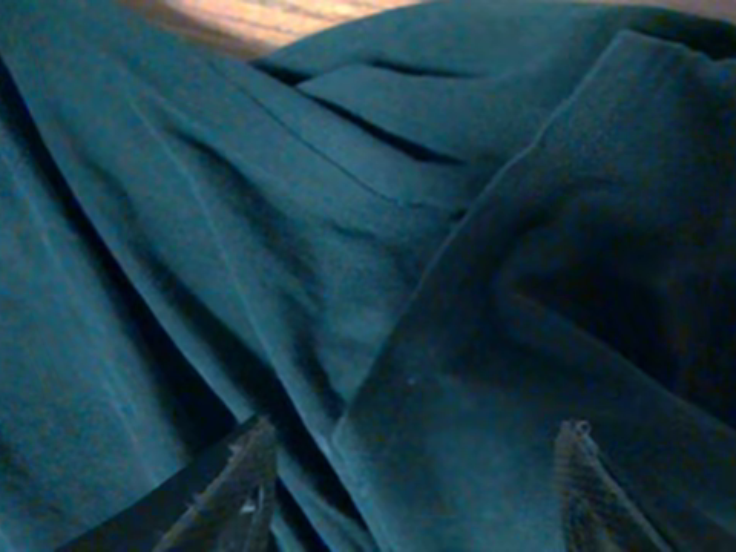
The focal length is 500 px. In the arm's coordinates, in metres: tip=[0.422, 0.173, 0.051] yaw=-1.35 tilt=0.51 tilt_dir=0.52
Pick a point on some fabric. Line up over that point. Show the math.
Fabric: pixel (430, 236)
Spot straight below the gripper: (445, 403)
Offset right in the picture ≈ -0.006 m
Offset up in the picture ≈ 0.048 m
Picture right, in the arm's axes = (cos(yaw), sin(yaw)) = (cos(-1.35), sin(-1.35)) = (0.219, -0.976)
Picture up, in the arm's axes = (-sin(yaw), cos(yaw)) = (0.976, 0.219)
Move = offset right * picture right + offset up * picture up = -0.006 * (0.219, -0.976) + 0.048 * (0.976, 0.219) = (0.046, 0.016) m
Goal = tip + move = (0.422, 0.173) + (0.046, 0.016) = (0.468, 0.189) m
Distance to move = sqrt(0.046^2 + 0.016^2) = 0.049 m
Already lined up (within 0.02 m)? 0.049 >= 0.02, so no
